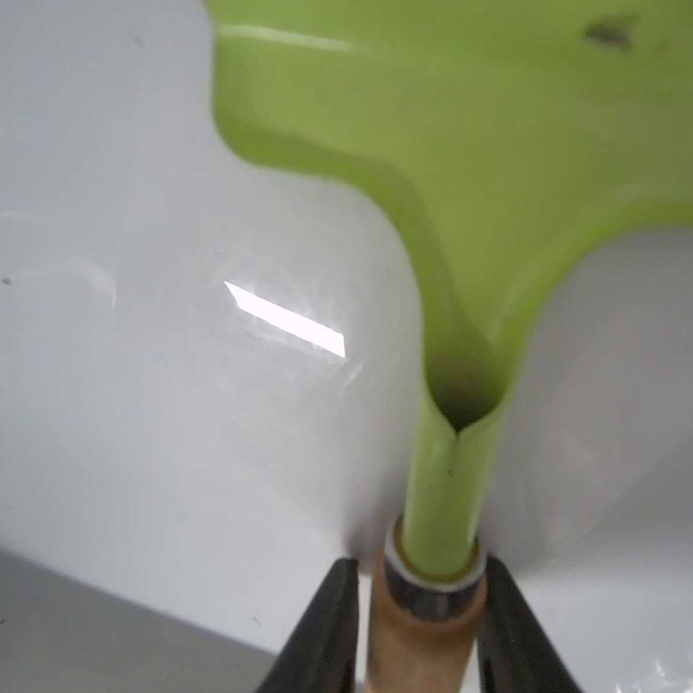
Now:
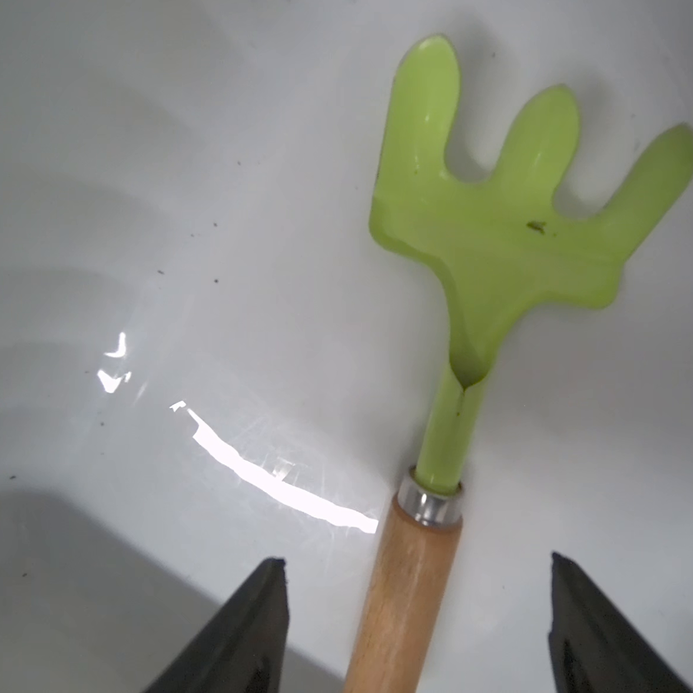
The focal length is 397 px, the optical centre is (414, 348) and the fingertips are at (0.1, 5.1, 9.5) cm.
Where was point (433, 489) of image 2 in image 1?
[427, 575]
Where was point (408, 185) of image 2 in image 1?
out of view
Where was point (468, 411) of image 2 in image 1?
[468, 466]
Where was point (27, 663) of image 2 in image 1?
out of view
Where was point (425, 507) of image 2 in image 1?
[419, 597]
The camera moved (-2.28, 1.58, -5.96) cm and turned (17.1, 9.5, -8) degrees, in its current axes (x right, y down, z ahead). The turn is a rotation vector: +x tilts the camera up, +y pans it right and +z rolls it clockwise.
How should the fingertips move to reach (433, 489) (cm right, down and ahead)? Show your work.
In image 1: (427, 575)
Lens distortion: small
Without the rotation = (427, 575) rotated by (-17.1, -9.5, 8) degrees = (304, 772)
Shift in y = 772 − 489 = 283 px
Pixels from centre = 772 − 348 = 424 px
Depth = (focal length × move down − pixels from centre × move ahead) ÷ shift = (397 × 1.58 − 424 × (-5.96)) ÷ 283 = (627.26 − (-2527.04)) ÷ 283 = 3154.3 ÷ 283 = 11.1 cm
Right of the camera ≈ 0.5 cm
Down from the camera ≈ 3.7 cm
From the fingertips = (right, down, depth) − fingertips = (0.5, 3.7, 11.1) − (0.1, 5.1, 9.5) = (0.4, -1.4, 1.6) cm
Between the fingers? no
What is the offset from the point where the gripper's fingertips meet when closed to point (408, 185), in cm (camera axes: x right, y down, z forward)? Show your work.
In image 1: out of view, so can't triangulate
Estimated depth ≈ 10.1 cm
Right of the camera ≈ -0.1 cm
Down from the camera ≈ -3.9 cm
From the fingertips = (right, down, depth) − fingertips = (-0.1, -3.9, 10.1) − (0.1, 5.1, 9.5) = (-0.2, -9.0, 0.6) cm
Between the fingers? no
